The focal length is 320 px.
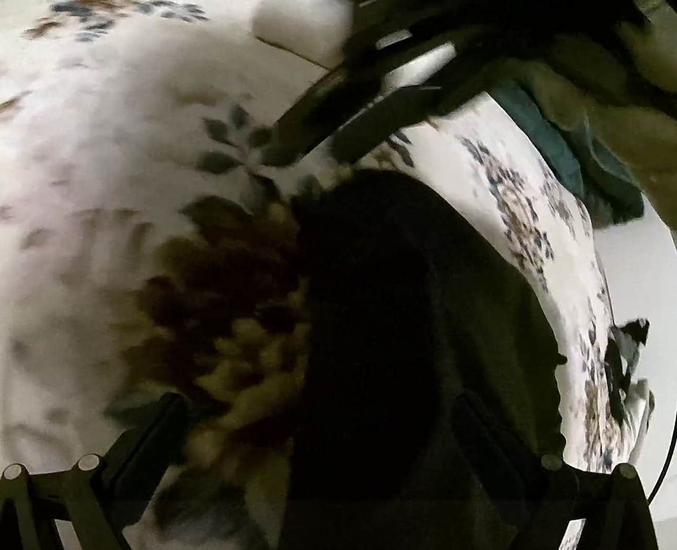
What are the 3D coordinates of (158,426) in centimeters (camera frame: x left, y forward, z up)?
(5.2, 7.5, -4.3)

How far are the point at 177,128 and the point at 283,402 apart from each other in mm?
172

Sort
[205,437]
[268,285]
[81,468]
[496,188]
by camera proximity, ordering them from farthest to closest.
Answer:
[496,188]
[268,285]
[205,437]
[81,468]

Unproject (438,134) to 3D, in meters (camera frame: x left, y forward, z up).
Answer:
(-0.122, 0.350, 0.172)

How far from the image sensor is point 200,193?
16.2 cm

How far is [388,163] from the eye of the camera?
266 mm

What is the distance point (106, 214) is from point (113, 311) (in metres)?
0.051

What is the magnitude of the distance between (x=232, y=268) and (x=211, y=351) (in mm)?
44

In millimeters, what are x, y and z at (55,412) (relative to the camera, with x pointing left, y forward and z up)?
(119, 85, -55)

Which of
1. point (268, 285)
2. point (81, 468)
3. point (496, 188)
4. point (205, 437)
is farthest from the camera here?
point (496, 188)

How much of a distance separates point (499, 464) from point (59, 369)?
16.6 cm

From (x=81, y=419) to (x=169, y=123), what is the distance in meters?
0.173

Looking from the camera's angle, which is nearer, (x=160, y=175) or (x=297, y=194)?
(x=160, y=175)

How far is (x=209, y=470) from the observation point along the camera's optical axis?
0.378 feet

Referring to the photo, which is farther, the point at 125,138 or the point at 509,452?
the point at 125,138

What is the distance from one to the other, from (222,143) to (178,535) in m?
0.217

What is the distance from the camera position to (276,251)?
0.176 m

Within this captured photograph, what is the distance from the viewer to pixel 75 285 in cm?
10.9

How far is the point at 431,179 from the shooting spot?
29.7cm

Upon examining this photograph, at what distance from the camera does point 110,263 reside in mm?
122

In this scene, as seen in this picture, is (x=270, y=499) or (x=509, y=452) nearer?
(x=509, y=452)

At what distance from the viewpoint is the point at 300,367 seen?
0.158 m

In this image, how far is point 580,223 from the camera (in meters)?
0.694
